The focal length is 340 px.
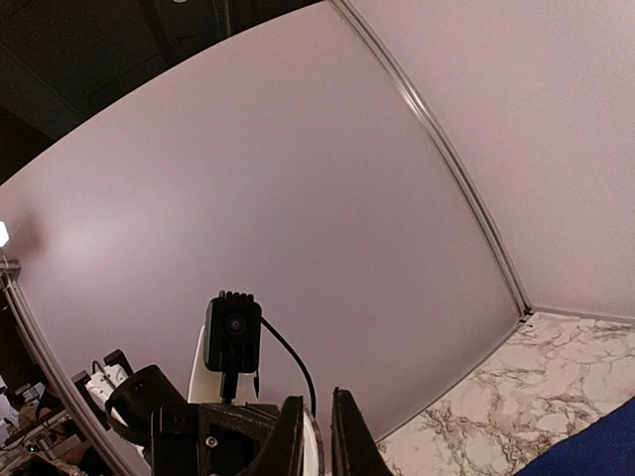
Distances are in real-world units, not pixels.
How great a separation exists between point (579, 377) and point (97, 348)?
91.9 cm

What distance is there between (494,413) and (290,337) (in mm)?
420

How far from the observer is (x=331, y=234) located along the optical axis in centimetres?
70.1

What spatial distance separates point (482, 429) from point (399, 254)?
398 mm

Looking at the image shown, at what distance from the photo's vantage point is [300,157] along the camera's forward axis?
708mm

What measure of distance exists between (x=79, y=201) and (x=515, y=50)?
35.20 inches

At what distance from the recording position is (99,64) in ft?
7.995

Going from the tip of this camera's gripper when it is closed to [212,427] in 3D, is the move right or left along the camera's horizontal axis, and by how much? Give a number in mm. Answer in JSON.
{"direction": "left", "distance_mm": 54}

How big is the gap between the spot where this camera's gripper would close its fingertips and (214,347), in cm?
13.3

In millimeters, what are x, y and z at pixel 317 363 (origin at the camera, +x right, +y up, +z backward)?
(18, -262, -670)

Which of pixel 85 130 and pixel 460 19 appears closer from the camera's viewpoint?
pixel 460 19

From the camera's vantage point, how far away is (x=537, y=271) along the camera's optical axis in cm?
66.5

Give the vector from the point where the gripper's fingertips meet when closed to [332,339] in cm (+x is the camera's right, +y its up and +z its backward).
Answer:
(4.7, -16.1, -58.6)

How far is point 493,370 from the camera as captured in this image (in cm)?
59.5

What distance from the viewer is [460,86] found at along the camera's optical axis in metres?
0.614

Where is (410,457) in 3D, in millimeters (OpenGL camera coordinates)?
(180, -394, -502)

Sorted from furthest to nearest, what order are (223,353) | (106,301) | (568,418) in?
(106,301)
(568,418)
(223,353)

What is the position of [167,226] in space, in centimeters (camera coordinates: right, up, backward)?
(-28.8, 1.9, -65.4)

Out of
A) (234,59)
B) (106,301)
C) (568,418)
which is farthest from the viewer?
(234,59)

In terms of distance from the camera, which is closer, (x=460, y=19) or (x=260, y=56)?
(x=460, y=19)

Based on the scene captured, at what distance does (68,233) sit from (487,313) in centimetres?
98.2

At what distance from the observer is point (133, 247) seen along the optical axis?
2.096 feet

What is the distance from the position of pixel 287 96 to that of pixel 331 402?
67.0 cm

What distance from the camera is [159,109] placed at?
67.3cm

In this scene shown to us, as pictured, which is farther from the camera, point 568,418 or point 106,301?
point 106,301

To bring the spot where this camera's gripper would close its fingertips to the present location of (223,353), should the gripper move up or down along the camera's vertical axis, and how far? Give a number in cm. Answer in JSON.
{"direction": "down", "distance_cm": 2.5}

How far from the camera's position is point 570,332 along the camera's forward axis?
0.522 m
